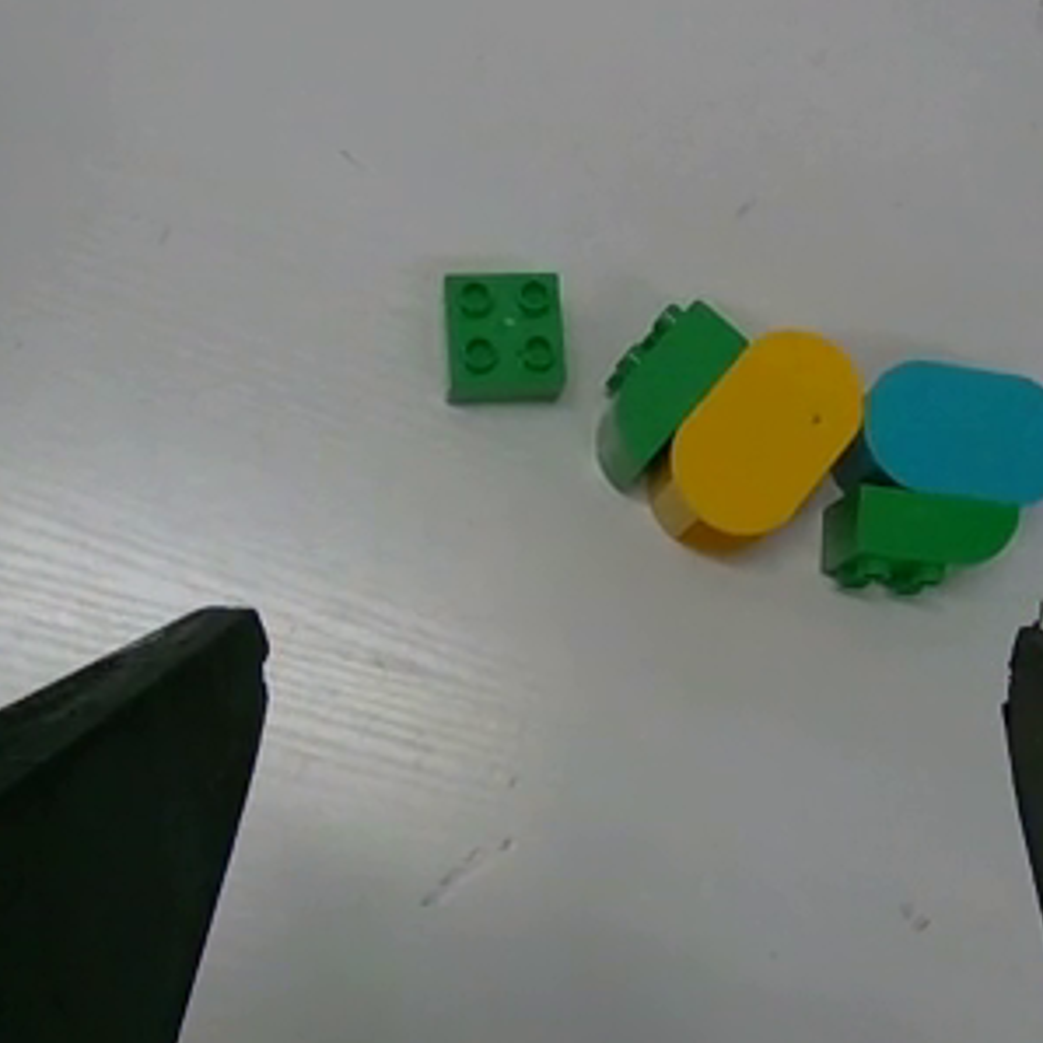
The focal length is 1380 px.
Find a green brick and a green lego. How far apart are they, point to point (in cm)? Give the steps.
Green brick: at (887, 537), depth ≈ 37.3 cm
Green lego: at (509, 327), depth ≈ 37.4 cm
Difference across the image ≈ 11.7 cm
Depth difference = 37.4 - 37.3 = 0.1 cm
Straight-line distance = √(difference across the image² + depth difference²) = √(11.7² + 0.1²) = 11.7 cm
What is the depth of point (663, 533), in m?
0.390
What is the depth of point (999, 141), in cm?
44.3
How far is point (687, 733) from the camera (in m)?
0.379
